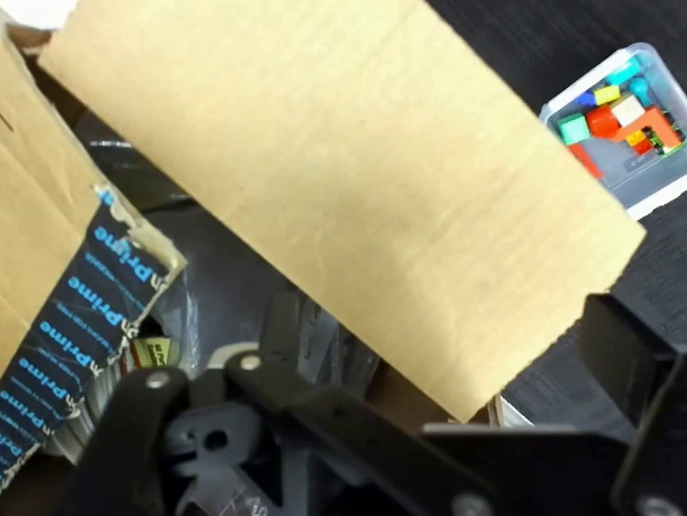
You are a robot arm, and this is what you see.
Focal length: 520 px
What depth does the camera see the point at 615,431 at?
About 162 cm.
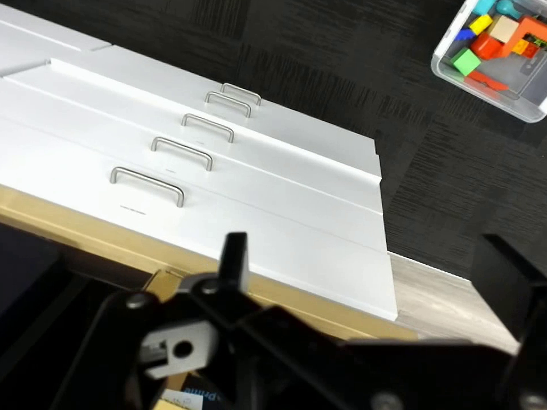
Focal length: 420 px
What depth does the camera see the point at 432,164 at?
About 132 cm.
